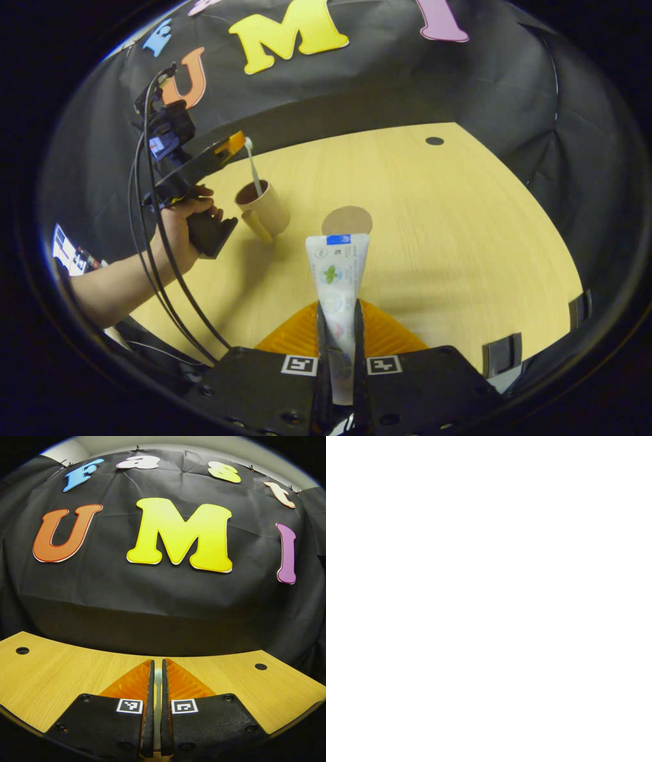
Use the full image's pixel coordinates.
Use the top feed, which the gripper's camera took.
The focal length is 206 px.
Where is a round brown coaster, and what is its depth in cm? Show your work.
Pixel: (347, 221)
Edges: (323, 220), (371, 219)
Size in pixels = sqrt((371 - 323)^2 + (220 - 219)^2) = 48 px
Actual size: about 8.7 cm
Depth = focal length * actual size / size in pixels = 206 * 8.7 / 48 = 37.3 cm
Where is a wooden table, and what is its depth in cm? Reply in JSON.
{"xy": [445, 232], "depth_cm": 30.3}
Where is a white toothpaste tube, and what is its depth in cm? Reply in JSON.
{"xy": [337, 276], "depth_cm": 13.0}
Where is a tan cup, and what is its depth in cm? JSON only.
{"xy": [267, 210], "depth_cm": 33.2}
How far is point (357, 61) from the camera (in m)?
0.46
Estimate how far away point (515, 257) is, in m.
0.23
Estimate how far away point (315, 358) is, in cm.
6.6
